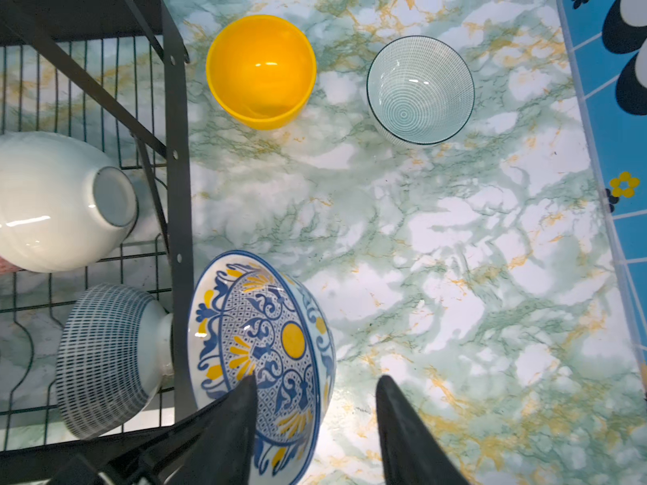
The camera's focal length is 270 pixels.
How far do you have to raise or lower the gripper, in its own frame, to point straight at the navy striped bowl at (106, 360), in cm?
down: 7.3 centimetres

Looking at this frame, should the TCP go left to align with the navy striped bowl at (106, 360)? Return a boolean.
true

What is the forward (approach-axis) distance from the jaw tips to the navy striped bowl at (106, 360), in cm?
around 7.3 centimetres

